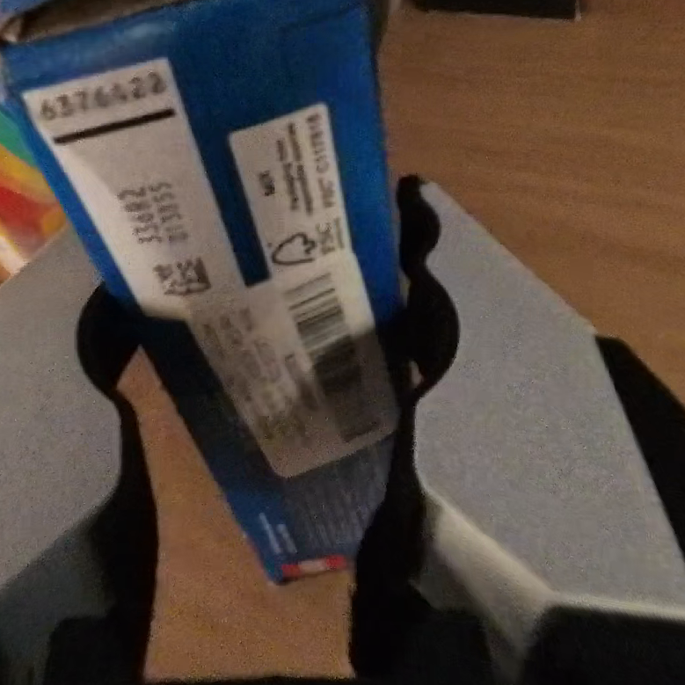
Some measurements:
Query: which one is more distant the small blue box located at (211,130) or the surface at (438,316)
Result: the surface at (438,316)
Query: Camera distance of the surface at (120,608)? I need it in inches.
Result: 8.0 in
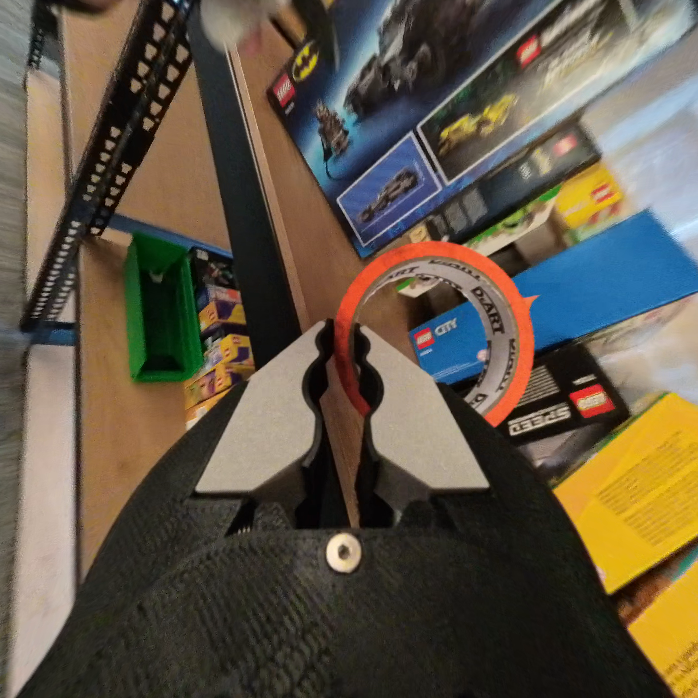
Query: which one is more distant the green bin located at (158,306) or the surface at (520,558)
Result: the green bin located at (158,306)
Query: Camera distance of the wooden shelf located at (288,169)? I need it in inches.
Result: 10.6 in
